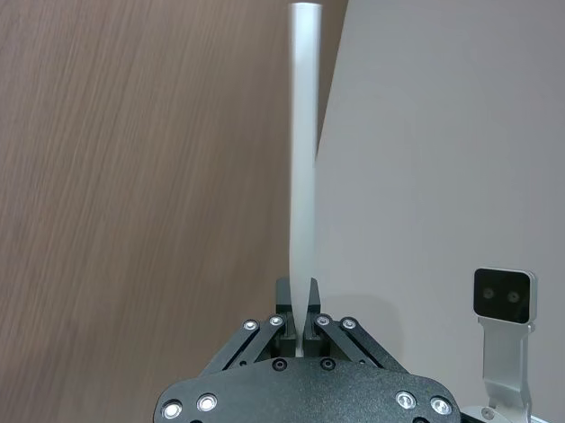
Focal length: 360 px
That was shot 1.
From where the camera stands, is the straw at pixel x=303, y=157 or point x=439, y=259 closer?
The straw at pixel x=303, y=157
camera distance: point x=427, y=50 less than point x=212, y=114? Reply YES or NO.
NO
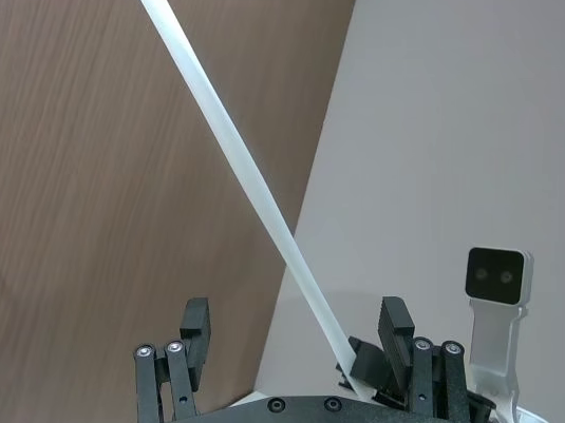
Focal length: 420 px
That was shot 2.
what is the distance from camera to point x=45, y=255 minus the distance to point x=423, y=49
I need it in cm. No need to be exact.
Approximately -47cm
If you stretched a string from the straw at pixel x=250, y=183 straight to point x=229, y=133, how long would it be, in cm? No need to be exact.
Approximately 2cm
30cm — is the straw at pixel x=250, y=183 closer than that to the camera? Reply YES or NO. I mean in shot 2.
YES
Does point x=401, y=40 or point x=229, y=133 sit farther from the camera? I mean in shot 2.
Point x=401, y=40
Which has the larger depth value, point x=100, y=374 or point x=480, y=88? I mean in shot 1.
Point x=480, y=88
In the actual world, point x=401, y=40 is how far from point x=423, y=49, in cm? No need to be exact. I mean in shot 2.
Approximately 5cm
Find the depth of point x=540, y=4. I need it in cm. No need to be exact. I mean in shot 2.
Approximately 74cm
